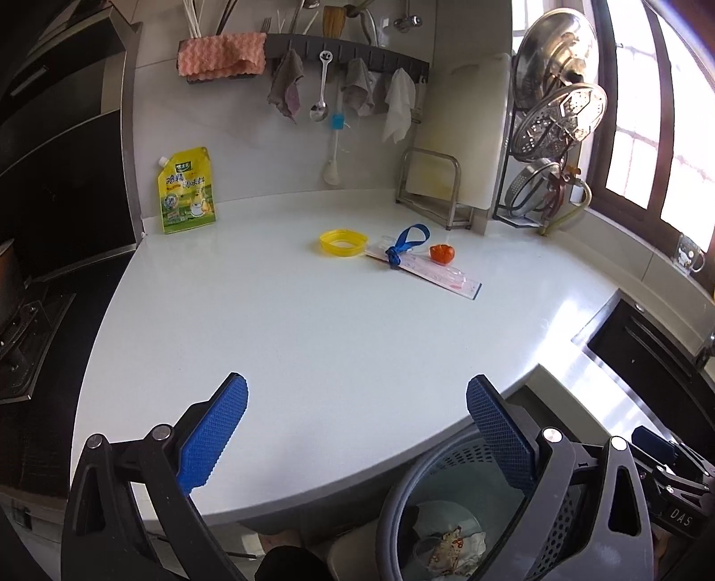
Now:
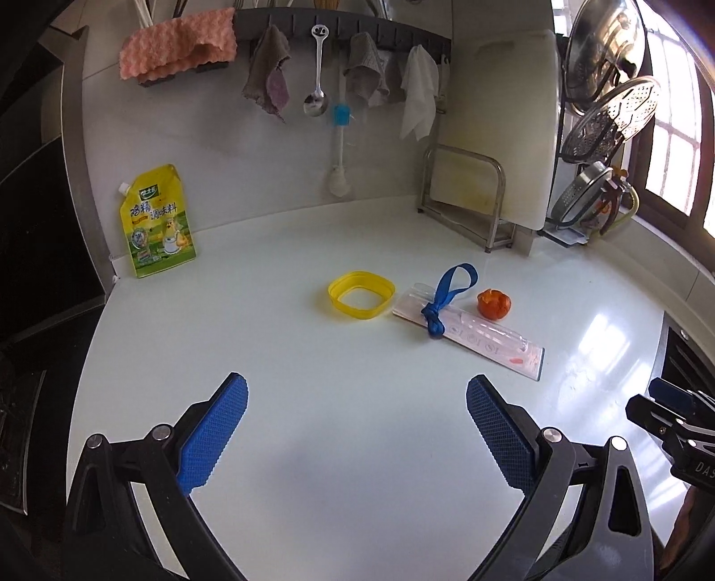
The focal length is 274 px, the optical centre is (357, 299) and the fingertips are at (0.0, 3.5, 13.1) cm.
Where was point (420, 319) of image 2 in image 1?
[384, 257]
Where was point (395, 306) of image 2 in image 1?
[367, 250]
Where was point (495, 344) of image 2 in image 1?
[439, 275]
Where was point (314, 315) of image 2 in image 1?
[307, 254]
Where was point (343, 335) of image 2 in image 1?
[328, 266]
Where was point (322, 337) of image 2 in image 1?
[313, 263]
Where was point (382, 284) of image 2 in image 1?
[359, 237]
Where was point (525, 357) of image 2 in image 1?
[463, 285]
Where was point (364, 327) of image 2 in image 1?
[344, 260]
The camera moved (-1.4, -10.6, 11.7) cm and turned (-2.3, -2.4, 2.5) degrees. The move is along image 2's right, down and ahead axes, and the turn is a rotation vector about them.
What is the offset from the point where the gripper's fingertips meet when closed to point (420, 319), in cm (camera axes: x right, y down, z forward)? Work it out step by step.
In image 1: (384, 257)
Lens distortion: small
Corrected for the turn = (384, 257) rotated by (2.3, 2.4, -2.5) degrees = (394, 244)
Parallax in y = 244 - 319 = -75 px
Pixels from centre = 244 - 299 = -55 px
Depth = (focal length * move down - pixels from centre * move ahead) / parallax = (274 * (-10.6) - (-55) * 11.7) / (-75) = (-2904.4 - (-643.5)) / (-75) = -2260.9 / (-75) = 30.1 cm
Right of the camera = (x - centre x) * depth / focal length = (420 - 357) * 30.1 / 274 = 6.9 cm
Down from the camera = (y - centre y) * depth / focal length = (319 - 299) * 30.1 / 274 = 2.2 cm
Offset = (right, down, depth) - fingertips = (6.9, 2.2, 30.1) - (0.0, 3.5, 13.1) = (6.9, -1.3, 17.0) cm
If I closed now, would that point be between the fingertips? no
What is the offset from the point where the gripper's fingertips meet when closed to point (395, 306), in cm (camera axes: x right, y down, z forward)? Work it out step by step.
In image 1: (367, 250)
Lens distortion: small
Corrected for the turn = (367, 250) rotated by (2.3, 2.4, -2.5) degrees = (376, 238)
Parallax in y = 238 - 306 = -68 px
Pixels from centre = 238 - 299 = -61 px
Depth = (focal length * move down - pixels from centre * move ahead) / parallax = (274 * (-10.6) - (-61) * 11.7) / (-68) = (-2904.4 - (-713.7)) / (-68) = -2190.7 / (-68) = 32.2 cm
Right of the camera = (x - centre x) * depth / focal length = (395 - 357) * 32.2 / 274 = 4.5 cm
Down from the camera = (y - centre y) * depth / focal length = (306 - 299) * 32.2 / 274 = 0.8 cm
Offset = (right, down, depth) - fingertips = (4.5, 0.8, 32.2) - (0.0, 3.5, 13.1) = (4.5, -2.7, 19.1) cm
If I closed now, would that point be between the fingertips? no
